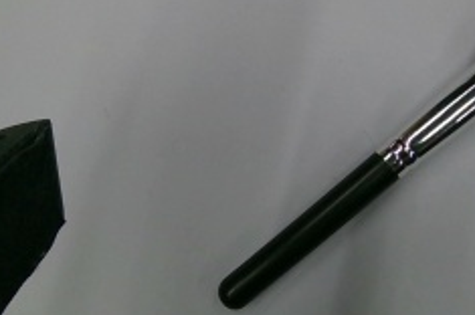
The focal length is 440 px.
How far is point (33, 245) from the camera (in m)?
0.081
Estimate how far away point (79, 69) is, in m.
0.187
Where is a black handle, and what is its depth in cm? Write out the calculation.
Position in the image: (370, 178)
Edge pixels: (223, 302), (387, 164)
Apparent size = sqrt((387 - 223)**2 + (302 - 164)**2) = 214 px
Real size ~ 7.3 cm
Distance = focal length * real size / apparent size = 440 * 7.3 / 214 = 15.0 cm
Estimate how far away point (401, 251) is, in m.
0.148
